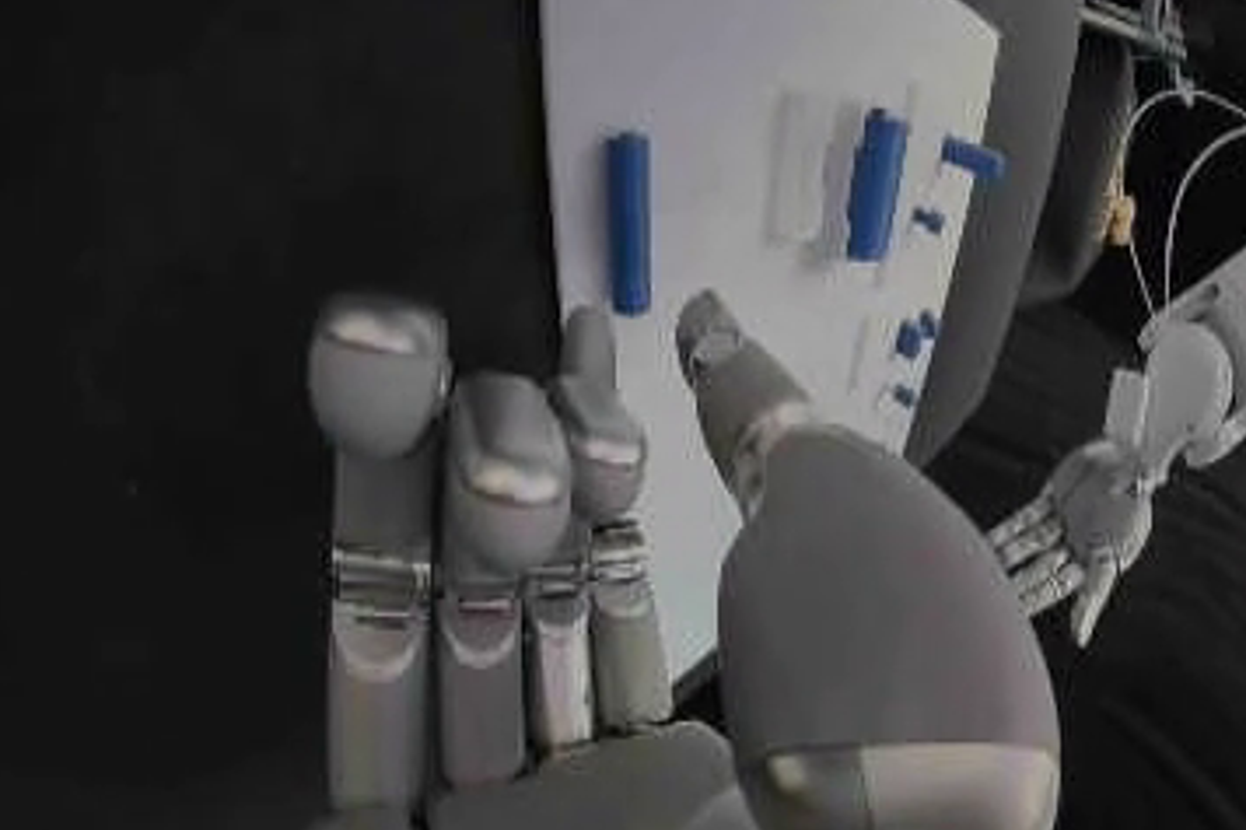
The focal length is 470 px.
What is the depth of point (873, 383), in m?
0.343
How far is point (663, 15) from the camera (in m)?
0.131
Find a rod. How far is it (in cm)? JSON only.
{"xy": [628, 225], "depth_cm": 14.5}
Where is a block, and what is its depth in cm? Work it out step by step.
Pixel: (876, 183)
Edges: (863, 259), (887, 114)
Size in the image = √((887 − 863)² + (259 − 114)²) = 147 px
Actual size ≈ 5.8 cm
Distance = focal length × actual size / size in the image = 470 × 5.8 / 147 = 18.5 cm
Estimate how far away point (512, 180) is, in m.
0.134
